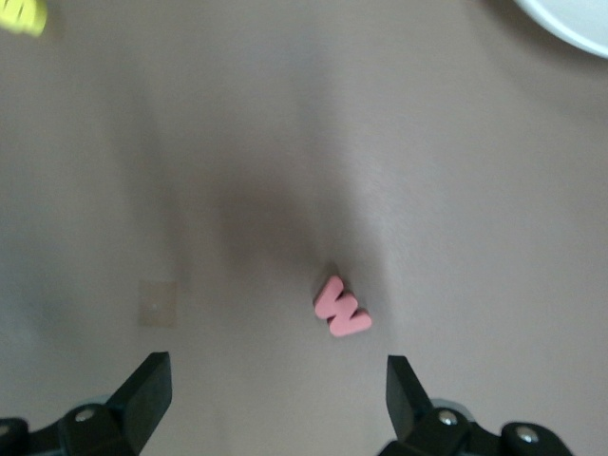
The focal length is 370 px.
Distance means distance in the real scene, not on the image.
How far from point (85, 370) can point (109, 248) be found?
0.08 m

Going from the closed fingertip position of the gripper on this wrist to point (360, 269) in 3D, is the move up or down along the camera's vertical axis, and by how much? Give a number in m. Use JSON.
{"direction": "up", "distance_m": 0.036}

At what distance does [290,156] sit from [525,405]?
8.45 inches

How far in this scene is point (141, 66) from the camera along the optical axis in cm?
21.0

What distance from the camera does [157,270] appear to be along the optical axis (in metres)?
0.22

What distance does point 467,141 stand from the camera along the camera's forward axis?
213mm

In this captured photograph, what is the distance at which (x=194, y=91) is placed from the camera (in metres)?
0.21

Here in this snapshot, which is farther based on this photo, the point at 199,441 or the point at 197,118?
the point at 199,441

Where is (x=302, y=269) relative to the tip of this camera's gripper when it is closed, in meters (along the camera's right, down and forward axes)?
(0.009, -0.036, 0.059)

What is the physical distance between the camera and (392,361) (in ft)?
0.46

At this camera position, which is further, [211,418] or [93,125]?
[211,418]

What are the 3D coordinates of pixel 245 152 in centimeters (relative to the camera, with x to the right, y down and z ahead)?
(-3.6, -4.5, 21.5)

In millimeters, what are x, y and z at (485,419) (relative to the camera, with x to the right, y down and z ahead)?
(115, 121, 232)

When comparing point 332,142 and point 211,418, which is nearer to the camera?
point 332,142

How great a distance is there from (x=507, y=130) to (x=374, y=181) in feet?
0.27

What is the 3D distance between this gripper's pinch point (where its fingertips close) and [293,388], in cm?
7.9

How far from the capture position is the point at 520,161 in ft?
0.70

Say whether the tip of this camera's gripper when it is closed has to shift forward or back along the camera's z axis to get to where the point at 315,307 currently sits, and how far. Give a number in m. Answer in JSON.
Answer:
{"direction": "forward", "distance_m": 0.054}

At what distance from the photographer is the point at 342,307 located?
0.22 m

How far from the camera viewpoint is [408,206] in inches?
8.56

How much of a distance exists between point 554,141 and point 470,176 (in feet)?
0.17

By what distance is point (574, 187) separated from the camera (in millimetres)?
215

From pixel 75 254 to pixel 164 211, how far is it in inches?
2.44

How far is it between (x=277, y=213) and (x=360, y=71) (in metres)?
0.09

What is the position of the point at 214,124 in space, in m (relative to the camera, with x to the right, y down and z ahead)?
(-0.054, -0.061, 0.213)
